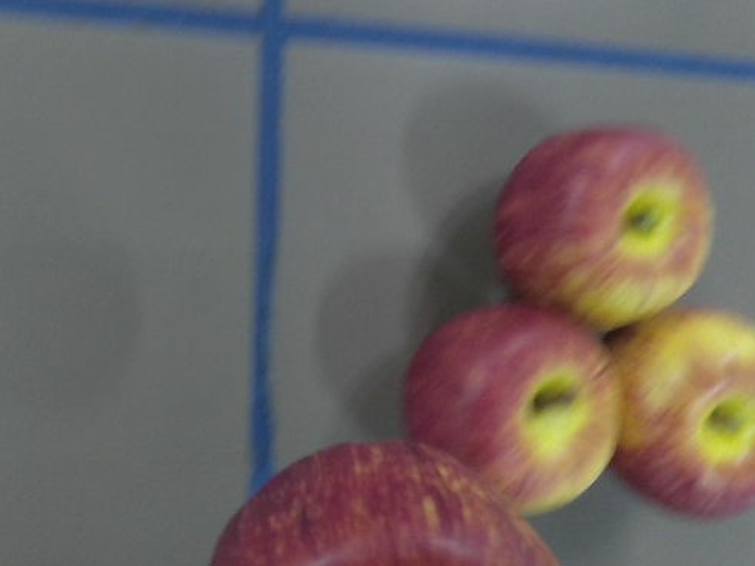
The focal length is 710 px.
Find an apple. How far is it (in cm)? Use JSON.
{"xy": [603, 211], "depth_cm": 23.2}
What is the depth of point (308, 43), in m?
0.257
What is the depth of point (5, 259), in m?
0.237
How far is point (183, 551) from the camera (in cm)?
25.6
